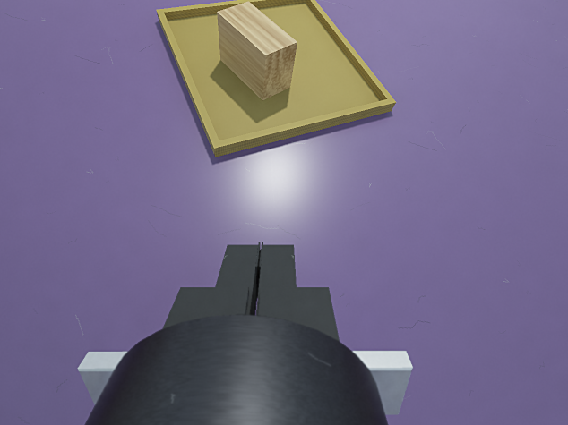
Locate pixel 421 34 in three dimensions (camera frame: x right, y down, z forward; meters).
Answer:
(0.162, -0.210, 0.361)

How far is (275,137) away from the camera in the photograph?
0.254 metres

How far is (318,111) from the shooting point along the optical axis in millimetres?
277

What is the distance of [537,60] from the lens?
1.192 feet

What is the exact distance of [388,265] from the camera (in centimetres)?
21.7

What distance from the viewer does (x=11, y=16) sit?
11.60 inches

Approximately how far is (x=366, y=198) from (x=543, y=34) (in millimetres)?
376

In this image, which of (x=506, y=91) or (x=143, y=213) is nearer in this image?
(x=143, y=213)

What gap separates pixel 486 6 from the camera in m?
0.411

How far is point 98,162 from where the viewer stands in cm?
23.0

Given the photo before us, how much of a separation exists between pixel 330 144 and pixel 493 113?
0.181 metres

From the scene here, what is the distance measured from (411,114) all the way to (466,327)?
0.194 metres

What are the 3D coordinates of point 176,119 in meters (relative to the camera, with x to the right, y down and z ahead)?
(-0.091, -0.078, 0.258)

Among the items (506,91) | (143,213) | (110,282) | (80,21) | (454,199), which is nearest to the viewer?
(110,282)

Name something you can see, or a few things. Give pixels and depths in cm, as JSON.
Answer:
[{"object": "block", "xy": [256, 49], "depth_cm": 24.2}, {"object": "tray", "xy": [288, 111], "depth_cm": 27.3}]

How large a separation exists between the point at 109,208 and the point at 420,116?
10.99 inches

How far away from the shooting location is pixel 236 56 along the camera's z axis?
271 mm

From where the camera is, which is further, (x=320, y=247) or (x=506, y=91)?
(x=506, y=91)
